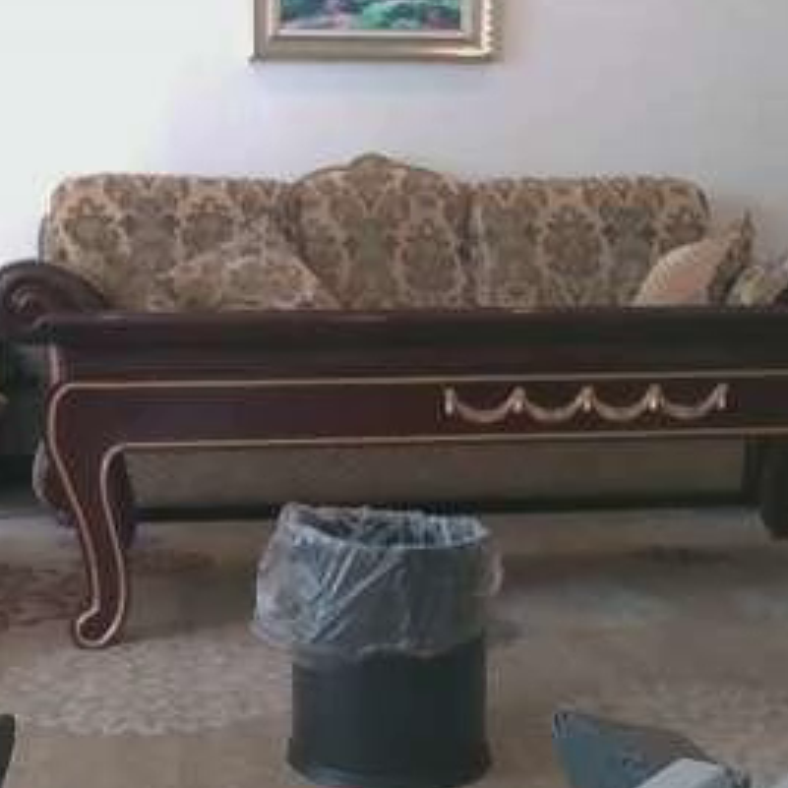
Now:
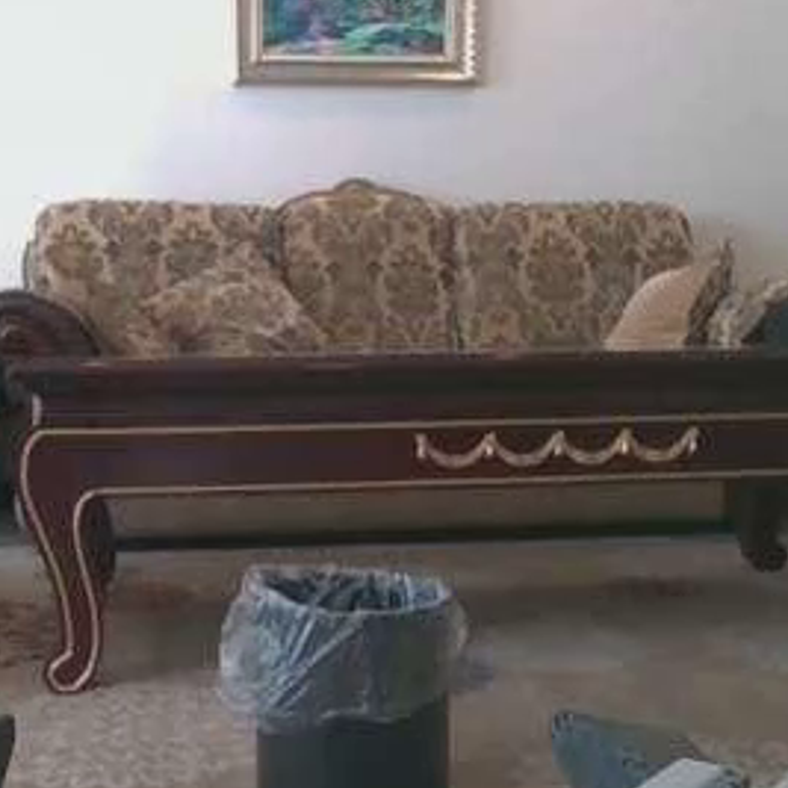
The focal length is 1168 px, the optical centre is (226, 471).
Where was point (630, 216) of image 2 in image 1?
[647, 192]
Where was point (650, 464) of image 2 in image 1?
[679, 421]
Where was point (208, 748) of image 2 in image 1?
[239, 696]
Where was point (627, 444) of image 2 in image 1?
[656, 400]
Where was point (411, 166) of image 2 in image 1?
[428, 142]
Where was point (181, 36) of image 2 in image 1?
[197, 11]
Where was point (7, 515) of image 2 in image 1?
[24, 487]
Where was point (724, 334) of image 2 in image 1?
[744, 307]
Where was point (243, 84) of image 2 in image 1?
[259, 59]
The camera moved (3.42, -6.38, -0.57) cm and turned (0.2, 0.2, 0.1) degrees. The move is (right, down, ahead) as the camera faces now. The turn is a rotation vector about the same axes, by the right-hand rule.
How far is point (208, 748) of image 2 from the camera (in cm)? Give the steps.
Match in image 1: (239, 696)
Lens distortion: small
Without the rotation = (239, 696) rotated by (-0.2, -0.2, -0.1) degrees = (235, 700)
Shift in y = 700 − 748 = -48 px
Pixels from centre = 700 − 471 = 229 px
Depth = (focal length × move down − pixels from centre × move ahead) ÷ shift = (1168 × (-6.38) − 229 × (-0.57)) ÷ (-48) = (-7451.84 − (-130.53)) ÷ (-48) = -7321.31 ÷ (-48) = 152.5 cm
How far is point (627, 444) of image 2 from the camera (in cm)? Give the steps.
Match in image 1: (656, 400)
Lens distortion: small
Without the rotation = (656, 400) rotated by (-0.2, -0.2, -0.1) degrees = (651, 403)
Shift in y = 403 − 444 = -41 px
Pixels from centre = 403 − 471 = -68 px
Depth = (focal length × move down − pixels from centre × move ahead) ÷ shift = (1168 × (-6.38) − (-68) × (-0.57)) ÷ (-41) = (-7451.84 − 38.76) ÷ (-41) = -7490.6 ÷ (-41) = 182.7 cm
